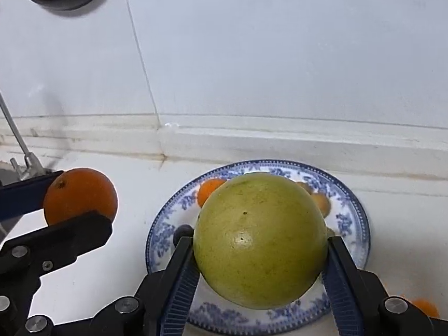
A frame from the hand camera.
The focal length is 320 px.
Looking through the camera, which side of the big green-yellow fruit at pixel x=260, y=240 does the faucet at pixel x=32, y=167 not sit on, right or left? Right.
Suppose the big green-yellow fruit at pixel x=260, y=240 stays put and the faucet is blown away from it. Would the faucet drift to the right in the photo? No.
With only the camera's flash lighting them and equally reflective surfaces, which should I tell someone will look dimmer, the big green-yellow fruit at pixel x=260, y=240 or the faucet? The faucet.
